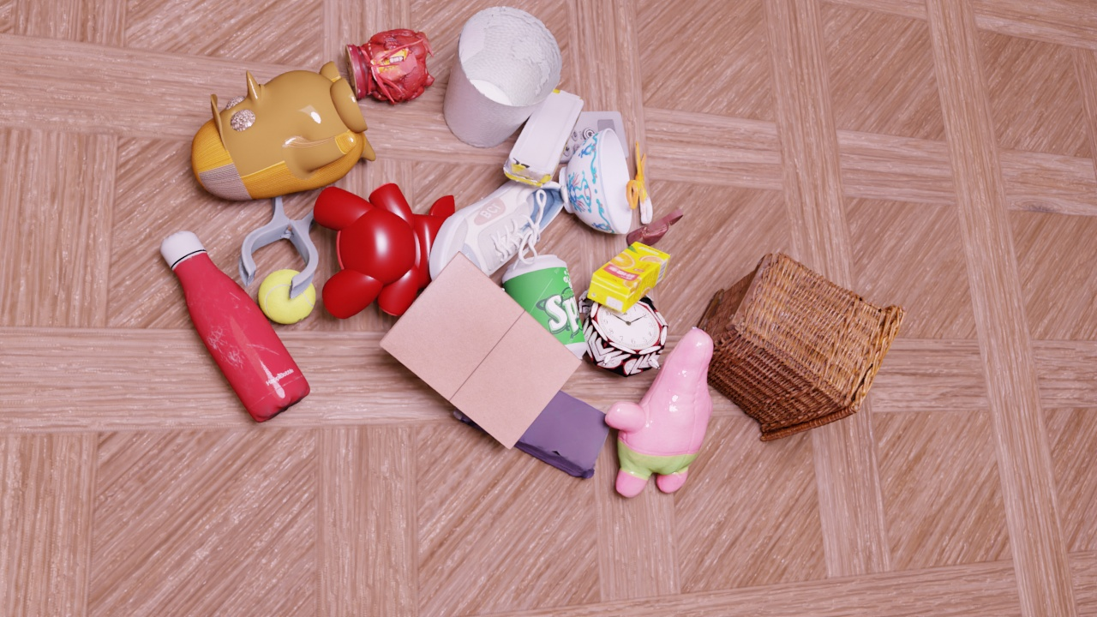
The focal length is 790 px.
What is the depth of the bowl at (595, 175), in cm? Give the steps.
Endpoints: (600, 130), (622, 234)
Real size ≈ 14.6 cm
Apparent size = sqrt((622 - 600)^2 + (234 - 130)^2) = 106 px
Depth = focal length * real size / apparent size = 790 * 14.6 / 106 = 108.8 cm
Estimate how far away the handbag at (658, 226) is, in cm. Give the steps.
Endpoints: (626, 242), (683, 215)
Real size ≈ 8.8 cm
Apparent size = sqrt((683 - 626)^2 + (242 - 215)^2) = 63 px
Depth = focal length * real size / apparent size = 790 * 8.8 / 63 = 110.3 cm
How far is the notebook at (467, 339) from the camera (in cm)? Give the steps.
Endpoints: (419, 296), (547, 405)
Real size ≈ 20.1 cm
Apparent size = sqrt((547 - 419)^2 + (405 - 296)^2) = 168 px
Depth = focal length * real size / apparent size = 790 * 20.1 / 168 = 94.5 cm
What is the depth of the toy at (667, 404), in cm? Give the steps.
Endpoints: (680, 341), (678, 490)
Real size ≈ 19.5 cm
Apparent size = sqrt((680 - 678)^2 + (490 - 341)^2) = 149 px
Depth = focal length * real size / apparent size = 790 * 19.5 / 149 = 103.4 cm
